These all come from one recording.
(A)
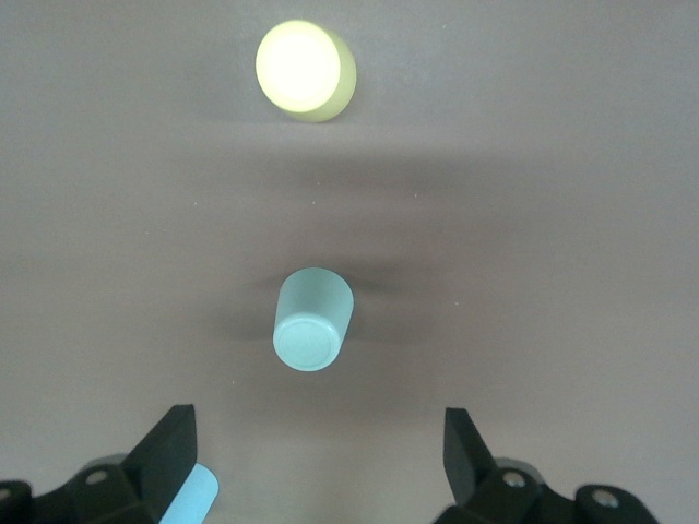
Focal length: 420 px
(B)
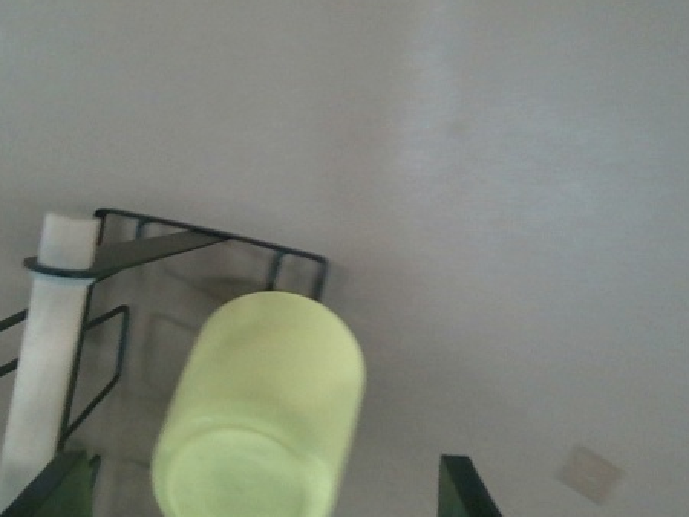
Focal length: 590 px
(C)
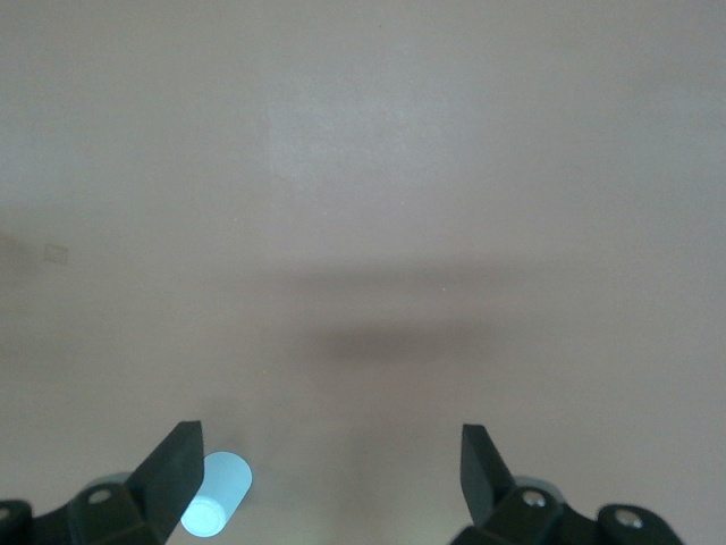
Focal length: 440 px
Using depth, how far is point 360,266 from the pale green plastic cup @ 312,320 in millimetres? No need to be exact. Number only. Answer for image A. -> 91
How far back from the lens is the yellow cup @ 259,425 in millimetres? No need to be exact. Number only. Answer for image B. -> 178
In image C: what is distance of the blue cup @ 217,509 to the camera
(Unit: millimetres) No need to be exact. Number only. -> 500
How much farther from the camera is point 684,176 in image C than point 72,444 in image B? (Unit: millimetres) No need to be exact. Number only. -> 182
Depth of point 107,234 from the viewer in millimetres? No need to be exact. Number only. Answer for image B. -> 324
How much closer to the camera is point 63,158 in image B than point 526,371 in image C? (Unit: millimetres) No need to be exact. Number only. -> 248
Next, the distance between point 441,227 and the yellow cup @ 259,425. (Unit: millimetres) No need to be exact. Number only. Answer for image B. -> 174
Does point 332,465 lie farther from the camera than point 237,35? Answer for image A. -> Yep.
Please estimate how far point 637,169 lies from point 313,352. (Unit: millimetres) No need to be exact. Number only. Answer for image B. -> 205
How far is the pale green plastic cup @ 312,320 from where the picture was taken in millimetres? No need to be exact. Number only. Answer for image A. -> 345
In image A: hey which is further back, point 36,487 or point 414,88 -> point 36,487
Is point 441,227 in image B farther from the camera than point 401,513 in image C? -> Nope.
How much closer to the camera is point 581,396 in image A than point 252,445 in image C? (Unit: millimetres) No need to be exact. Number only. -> 139
